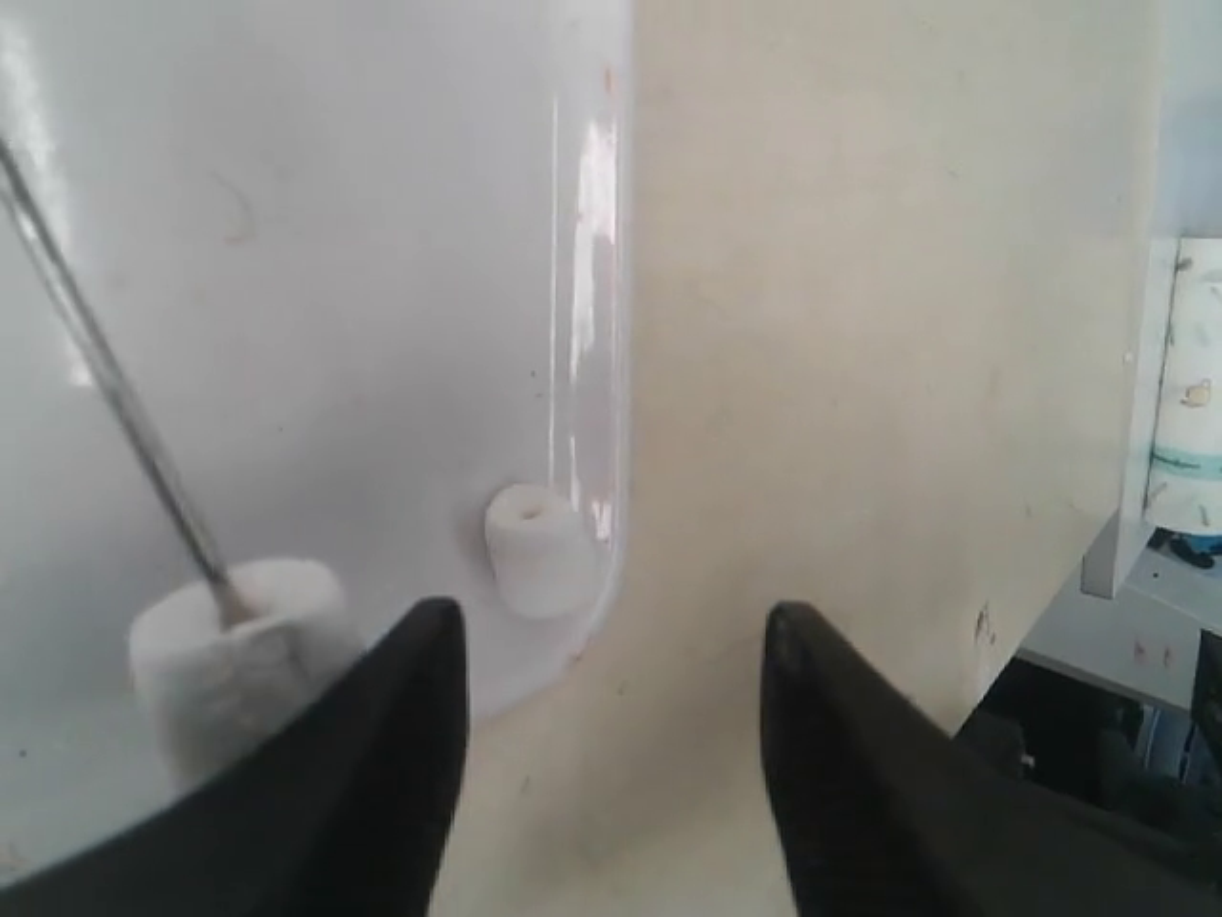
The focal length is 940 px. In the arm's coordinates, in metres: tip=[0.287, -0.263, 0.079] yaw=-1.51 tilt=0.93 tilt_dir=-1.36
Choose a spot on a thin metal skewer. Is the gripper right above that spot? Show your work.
Thin metal skewer: pixel (83, 325)
Where the gripper would land: (265, 534)
Error right in the picture ≈ -0.025 m
Error up in the picture ≈ 0.039 m
Picture right, in the arm's axes = (cos(yaw), sin(yaw)) = (cos(-1.51), sin(-1.51)) = (0.061, -0.998)
Picture up, in the arm's axes = (-sin(yaw), cos(yaw)) = (0.998, 0.061)
Move = error right × picture right + error up × picture up = -0.025 × (0.061, -0.998) + 0.039 × (0.998, 0.061) = (0.037, 0.027) m
New position = tip + move = (0.287, -0.263) + (0.037, 0.027) = (0.324, -0.236) m
Length of the move = √(0.037² + 0.027²) = 0.046 m
Lined up (within 0.02 m)? 0.046 ≥ 0.02, so no
